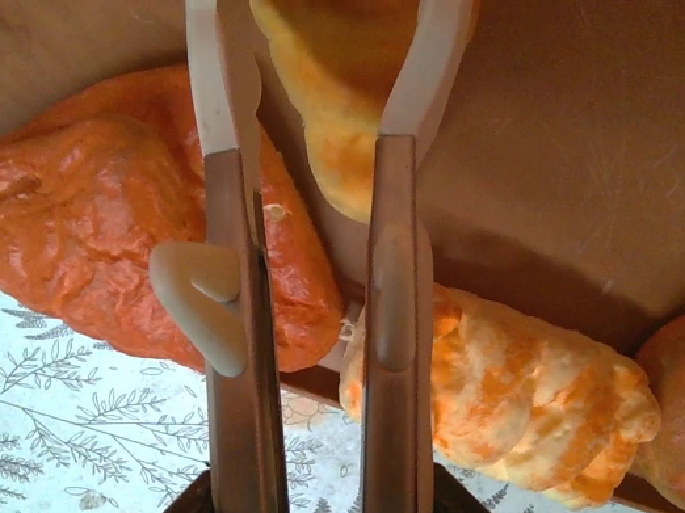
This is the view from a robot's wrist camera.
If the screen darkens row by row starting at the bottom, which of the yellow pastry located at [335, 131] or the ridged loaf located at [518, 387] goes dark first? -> The ridged loaf
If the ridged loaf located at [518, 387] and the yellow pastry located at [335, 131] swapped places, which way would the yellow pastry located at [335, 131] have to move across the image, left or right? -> Right
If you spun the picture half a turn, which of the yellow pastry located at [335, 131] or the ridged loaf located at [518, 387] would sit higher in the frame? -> The ridged loaf
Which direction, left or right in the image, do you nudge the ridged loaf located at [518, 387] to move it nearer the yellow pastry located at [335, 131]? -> Left
